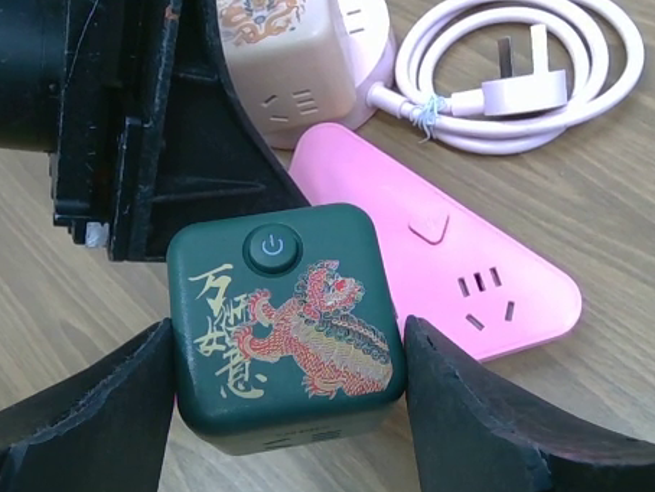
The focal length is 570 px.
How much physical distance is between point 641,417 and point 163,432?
183mm

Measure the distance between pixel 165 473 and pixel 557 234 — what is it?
0.21 m

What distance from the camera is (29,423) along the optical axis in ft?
0.27

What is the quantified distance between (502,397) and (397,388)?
4.5 cm

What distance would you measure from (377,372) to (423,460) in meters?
0.02

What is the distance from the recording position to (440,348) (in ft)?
0.39

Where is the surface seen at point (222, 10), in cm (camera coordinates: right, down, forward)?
(-4.1, -9.1, 22.1)

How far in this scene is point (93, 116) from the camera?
0.16 m

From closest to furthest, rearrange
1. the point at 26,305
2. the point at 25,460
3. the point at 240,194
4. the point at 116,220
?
the point at 25,460 < the point at 116,220 < the point at 240,194 < the point at 26,305

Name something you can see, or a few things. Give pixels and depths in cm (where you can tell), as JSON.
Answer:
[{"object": "green cube", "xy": [295, 313], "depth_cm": 14.0}, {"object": "coiled pink cable", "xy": [525, 56]}]

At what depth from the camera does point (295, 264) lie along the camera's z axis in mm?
145

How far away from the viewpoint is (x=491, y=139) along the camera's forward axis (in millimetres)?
269

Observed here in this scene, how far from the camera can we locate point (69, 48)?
15.1 cm

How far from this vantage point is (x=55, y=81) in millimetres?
160

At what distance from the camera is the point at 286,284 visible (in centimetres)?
14.3

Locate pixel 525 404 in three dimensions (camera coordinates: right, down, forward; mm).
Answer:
(31, 25, 90)

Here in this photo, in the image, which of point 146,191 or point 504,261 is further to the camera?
point 504,261

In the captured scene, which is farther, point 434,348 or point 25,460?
point 434,348
